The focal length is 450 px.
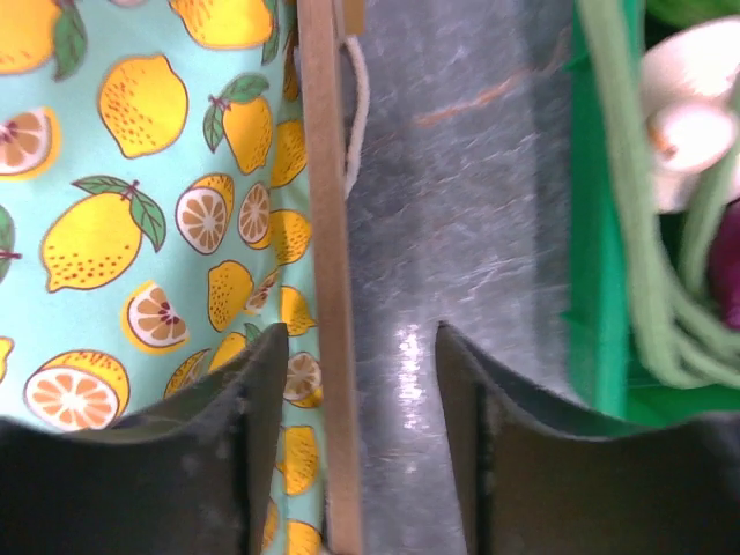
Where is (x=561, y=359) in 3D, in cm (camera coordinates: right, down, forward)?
(11.0, 4.6, 25.5)

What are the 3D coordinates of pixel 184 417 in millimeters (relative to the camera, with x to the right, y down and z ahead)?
(-32, 24, 77)

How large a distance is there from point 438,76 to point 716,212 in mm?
144

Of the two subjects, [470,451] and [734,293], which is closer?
[470,451]

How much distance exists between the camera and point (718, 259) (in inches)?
7.81

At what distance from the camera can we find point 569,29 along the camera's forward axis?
0.756 feet

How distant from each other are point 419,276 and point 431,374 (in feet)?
0.183

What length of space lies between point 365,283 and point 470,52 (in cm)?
13.2

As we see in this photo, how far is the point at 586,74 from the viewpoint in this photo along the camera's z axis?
0.209 m

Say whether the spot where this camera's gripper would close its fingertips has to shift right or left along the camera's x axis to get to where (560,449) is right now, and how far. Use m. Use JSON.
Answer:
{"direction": "right", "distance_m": 0.026}

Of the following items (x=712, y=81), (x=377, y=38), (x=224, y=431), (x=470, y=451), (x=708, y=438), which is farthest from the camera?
(x=377, y=38)

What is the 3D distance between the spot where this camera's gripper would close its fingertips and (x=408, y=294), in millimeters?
102

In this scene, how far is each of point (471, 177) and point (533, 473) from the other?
196 millimetres

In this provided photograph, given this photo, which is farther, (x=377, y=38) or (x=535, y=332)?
(x=535, y=332)

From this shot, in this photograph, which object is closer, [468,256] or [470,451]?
[470,451]

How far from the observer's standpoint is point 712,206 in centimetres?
19.6

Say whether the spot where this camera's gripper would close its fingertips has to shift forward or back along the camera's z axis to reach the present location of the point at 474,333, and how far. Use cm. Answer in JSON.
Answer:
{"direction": "forward", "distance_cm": 10.3}

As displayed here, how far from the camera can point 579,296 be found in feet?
0.749

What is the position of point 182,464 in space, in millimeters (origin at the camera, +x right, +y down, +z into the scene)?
(-26, 26, 62)

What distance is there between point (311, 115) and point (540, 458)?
0.105 m

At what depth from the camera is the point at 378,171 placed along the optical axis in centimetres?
23.9

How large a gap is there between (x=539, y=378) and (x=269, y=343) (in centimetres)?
18.6

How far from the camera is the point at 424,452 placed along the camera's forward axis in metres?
0.262

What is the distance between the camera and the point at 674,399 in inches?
9.15

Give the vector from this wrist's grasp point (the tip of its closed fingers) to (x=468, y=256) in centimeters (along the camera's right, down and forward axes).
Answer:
(5.7, -3.0, 9.7)

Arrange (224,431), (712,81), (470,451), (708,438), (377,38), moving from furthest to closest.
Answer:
(377,38) → (712,81) → (470,451) → (224,431) → (708,438)

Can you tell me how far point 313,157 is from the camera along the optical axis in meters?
0.129
